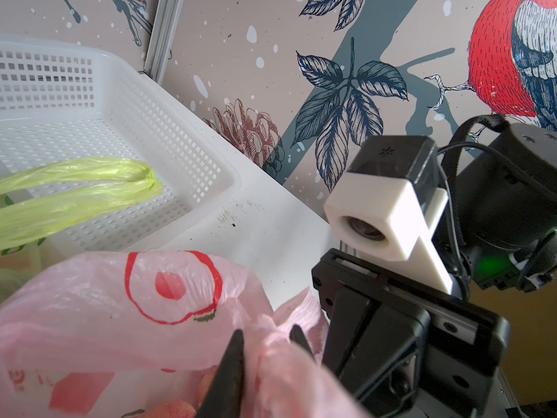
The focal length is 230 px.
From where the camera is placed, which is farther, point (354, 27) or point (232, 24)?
point (232, 24)

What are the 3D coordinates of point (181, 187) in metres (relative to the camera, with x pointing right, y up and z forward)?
(-0.180, 0.037, 0.420)

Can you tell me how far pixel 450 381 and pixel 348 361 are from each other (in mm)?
59

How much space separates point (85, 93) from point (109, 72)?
0.055m

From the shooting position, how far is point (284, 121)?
2.200 ft

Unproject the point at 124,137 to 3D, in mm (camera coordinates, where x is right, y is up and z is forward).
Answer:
(-298, 130, 433)

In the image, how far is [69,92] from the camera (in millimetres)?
374

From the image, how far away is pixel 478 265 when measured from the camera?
186mm

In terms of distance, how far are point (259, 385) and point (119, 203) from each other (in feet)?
0.457

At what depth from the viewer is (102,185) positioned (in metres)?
0.147

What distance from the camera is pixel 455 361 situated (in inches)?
5.04

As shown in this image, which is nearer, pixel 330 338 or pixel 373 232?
pixel 373 232

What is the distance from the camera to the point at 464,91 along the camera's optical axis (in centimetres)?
53.7

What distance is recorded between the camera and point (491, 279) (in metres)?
0.195

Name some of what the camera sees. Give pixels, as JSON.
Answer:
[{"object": "peach", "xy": [173, 409]}]

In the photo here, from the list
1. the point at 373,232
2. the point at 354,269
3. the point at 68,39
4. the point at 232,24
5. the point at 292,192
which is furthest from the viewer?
the point at 292,192

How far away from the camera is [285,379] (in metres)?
0.069

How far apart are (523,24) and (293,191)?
58.1 centimetres
